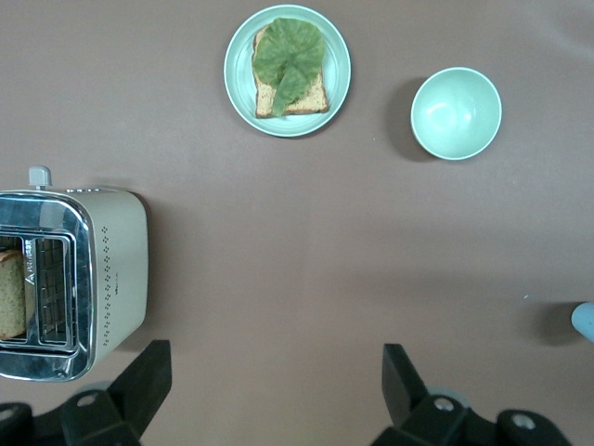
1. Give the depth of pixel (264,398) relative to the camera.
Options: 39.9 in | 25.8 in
25.8 in
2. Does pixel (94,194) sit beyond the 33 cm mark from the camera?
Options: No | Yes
Yes
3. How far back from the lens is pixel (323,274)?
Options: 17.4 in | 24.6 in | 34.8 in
24.6 in
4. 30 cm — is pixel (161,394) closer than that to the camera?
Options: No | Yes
Yes
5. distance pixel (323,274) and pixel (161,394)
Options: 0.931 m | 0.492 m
0.492 m
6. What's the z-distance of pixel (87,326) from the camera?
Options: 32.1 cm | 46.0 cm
46.0 cm
